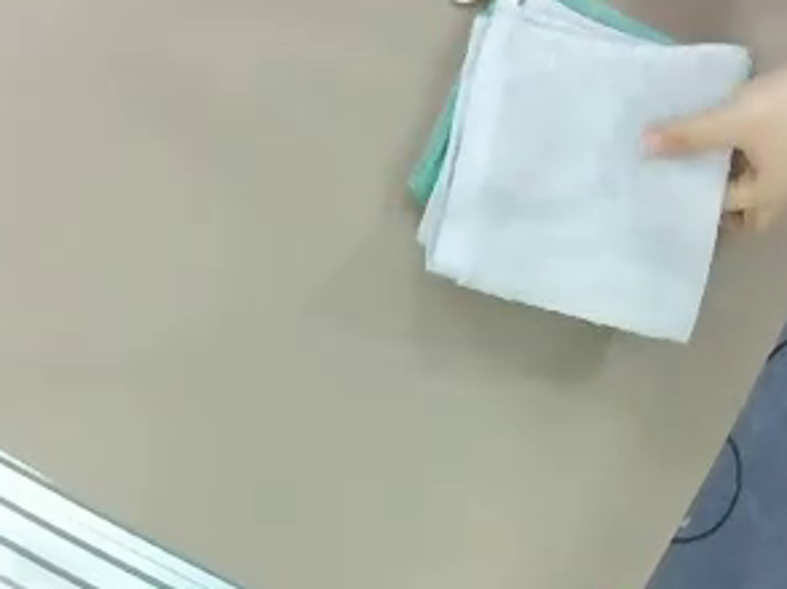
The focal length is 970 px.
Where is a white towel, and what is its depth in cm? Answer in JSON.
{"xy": [552, 212], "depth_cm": 56.2}
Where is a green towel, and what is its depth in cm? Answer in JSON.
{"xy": [582, 4], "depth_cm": 60.0}
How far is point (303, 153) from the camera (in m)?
0.600
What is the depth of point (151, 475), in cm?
60.5
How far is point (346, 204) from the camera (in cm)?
60.3
